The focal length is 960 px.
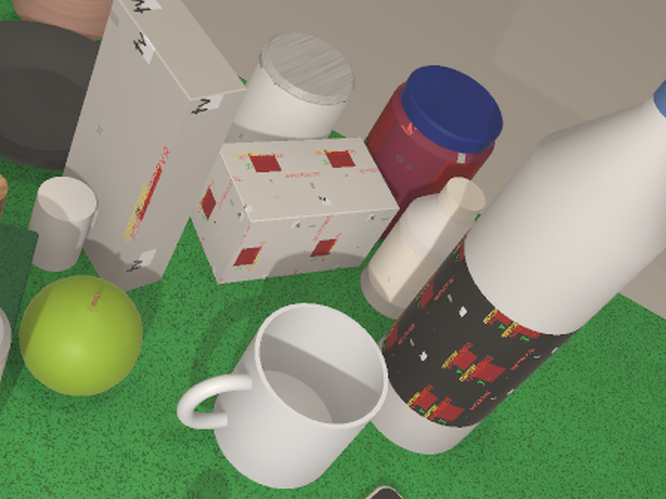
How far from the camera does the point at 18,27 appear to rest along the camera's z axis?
2.405 feet

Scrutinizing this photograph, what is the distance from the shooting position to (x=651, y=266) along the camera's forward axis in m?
2.31

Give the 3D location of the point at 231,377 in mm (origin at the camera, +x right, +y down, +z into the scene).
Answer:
(-58, 74, 552)

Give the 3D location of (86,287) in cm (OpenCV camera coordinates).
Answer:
(-14.4, 2.2, 55.9)

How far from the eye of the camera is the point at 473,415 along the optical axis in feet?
2.06

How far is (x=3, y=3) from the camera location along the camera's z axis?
771mm

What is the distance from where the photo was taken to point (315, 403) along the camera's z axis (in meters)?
0.65

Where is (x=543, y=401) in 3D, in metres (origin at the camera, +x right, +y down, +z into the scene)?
(0.160, 0.116, 0.740)

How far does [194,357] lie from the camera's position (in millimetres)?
638

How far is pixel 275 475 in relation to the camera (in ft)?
1.94

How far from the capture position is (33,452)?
55.5cm

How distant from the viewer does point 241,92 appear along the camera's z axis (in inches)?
20.99

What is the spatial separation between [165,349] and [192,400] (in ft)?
0.29
